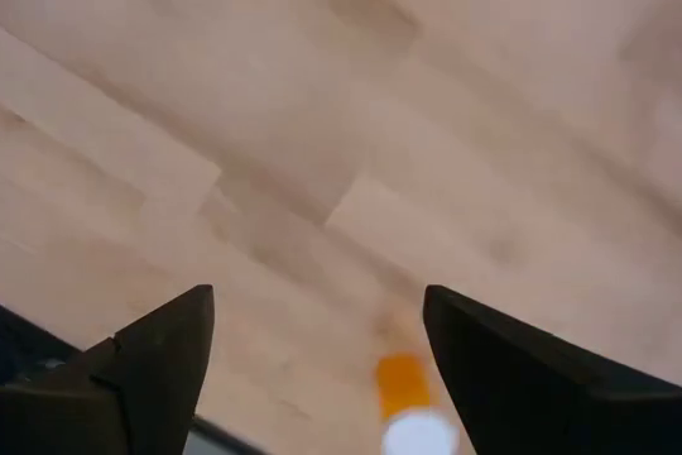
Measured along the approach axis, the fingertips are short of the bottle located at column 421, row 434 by 0.096m.
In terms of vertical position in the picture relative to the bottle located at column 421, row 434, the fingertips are further up.
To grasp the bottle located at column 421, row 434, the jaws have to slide right.
